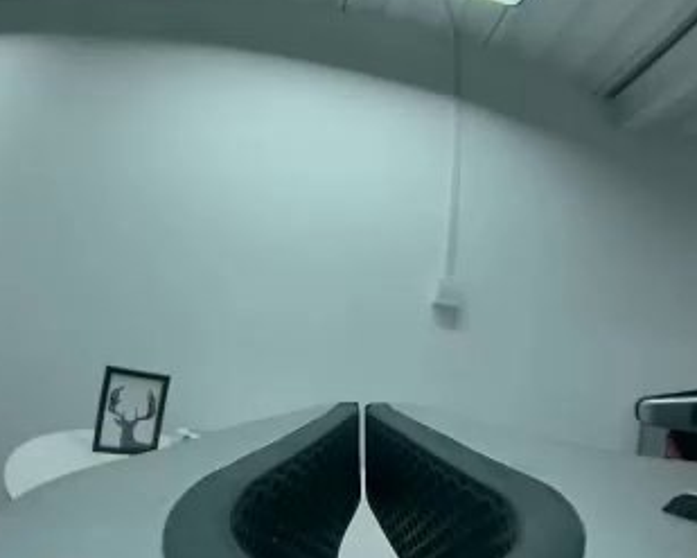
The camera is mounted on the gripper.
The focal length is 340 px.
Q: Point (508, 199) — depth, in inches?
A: Roughly 50.4in from the viewpoint.
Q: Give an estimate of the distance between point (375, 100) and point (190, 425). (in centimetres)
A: approx 135.9cm
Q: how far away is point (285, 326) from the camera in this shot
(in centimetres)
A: The camera is 107.7cm from point (285, 326).
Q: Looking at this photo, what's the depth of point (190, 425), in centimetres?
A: Depth: 98.2cm.
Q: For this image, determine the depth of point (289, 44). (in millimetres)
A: Depth: 1270mm.
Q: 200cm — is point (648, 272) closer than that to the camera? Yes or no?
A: Yes.
